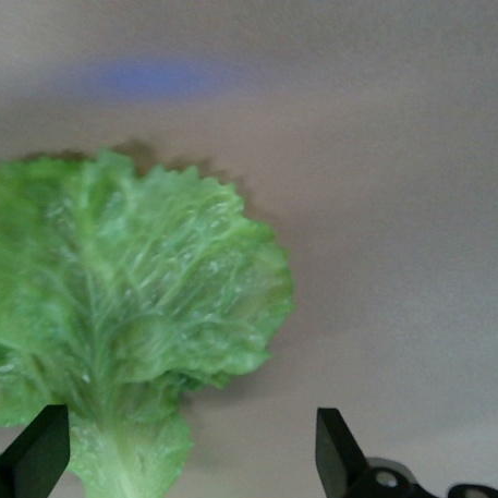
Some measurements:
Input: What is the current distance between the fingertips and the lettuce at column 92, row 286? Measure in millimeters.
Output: 74
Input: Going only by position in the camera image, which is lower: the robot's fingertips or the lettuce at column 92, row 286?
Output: the robot's fingertips
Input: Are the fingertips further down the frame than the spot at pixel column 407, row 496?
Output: no
